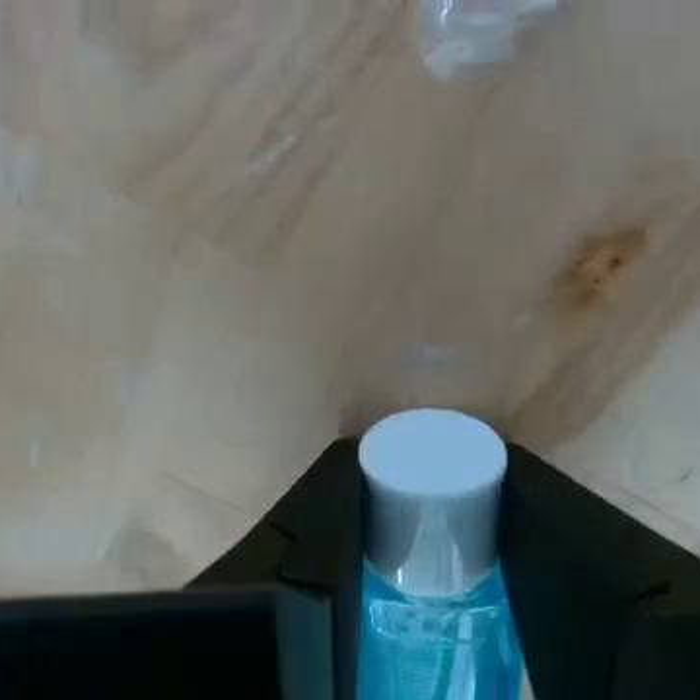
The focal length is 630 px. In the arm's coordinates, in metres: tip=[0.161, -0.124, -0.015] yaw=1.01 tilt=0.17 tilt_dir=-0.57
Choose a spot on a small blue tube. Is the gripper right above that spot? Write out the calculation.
Small blue tube: pixel (428, 613)
Going straight down, the gripper lands at: (432, 466)
Gap right in the image ≈ -0.002 m
Gap up in the image ≈ -0.010 m
Image right, in the arm's axes = (cos(yaw), sin(yaw)) = (cos(1.01), sin(1.01)) = (0.532, 0.847)
Image up, in the arm's axes = (-sin(yaw), cos(yaw)) = (-0.847, 0.532)
Move = gap right · image right + gap up · image up = -0.002 · (0.532, 0.847) + (-0.010) · (-0.847, 0.532) = (0.007, -0.007) m
Target = tip + move = (0.161, -0.124) + (0.007, -0.007) = (0.168, -0.131) m
Length of the move = √(0.007² + (-0.007)²) = 0.010 m
Lined up (within 0.02 m)? 0.010 < 0.02, so yes
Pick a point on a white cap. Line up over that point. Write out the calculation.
White cap: pixel (432, 467)
Going straight down, the gripper lands at: (432, 466)
Gap right in the image ≈ -0.001 m
Gap up in the image ≈ 0.013 m
Image right, in the arm's axes = (cos(yaw), sin(yaw)) = (cos(1.01), sin(1.01)) = (0.532, 0.847)
Image up, in the arm's axes = (-sin(yaw), cos(yaw)) = (-0.847, 0.532)
Move = gap right · image right + gap up · image up = -0.001 · (0.532, 0.847) + 0.013 · (-0.847, 0.532) = (-0.012, 0.006) m
Target = tip + move = (0.161, -0.124) + (-0.012, 0.006) = (0.149, -0.118) m
Length of the move = √((-0.012)² + 0.006²) = 0.013 m
Already lined up (within 0.02 m)? 0.013 < 0.02, so yes
